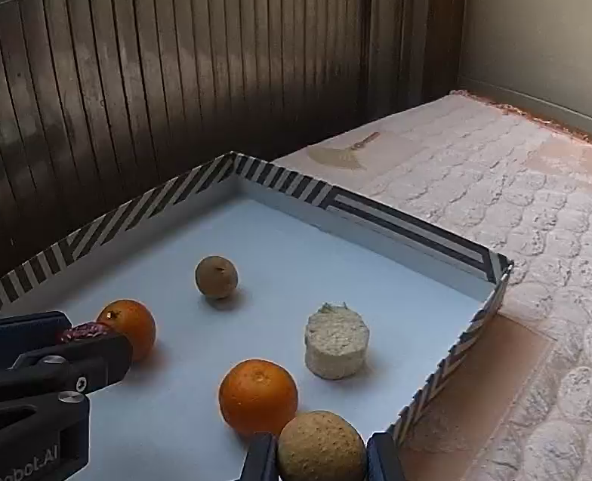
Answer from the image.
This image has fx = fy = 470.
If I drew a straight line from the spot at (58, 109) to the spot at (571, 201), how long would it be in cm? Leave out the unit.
46.9

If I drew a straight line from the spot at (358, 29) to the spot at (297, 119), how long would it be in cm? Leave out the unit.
17.7

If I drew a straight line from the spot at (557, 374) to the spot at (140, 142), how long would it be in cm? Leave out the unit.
41.5

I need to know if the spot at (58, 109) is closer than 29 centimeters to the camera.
no

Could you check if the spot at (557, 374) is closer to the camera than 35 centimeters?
yes

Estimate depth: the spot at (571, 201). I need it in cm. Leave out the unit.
38.1

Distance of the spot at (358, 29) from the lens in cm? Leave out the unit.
64.0

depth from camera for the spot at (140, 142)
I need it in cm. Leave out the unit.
44.9

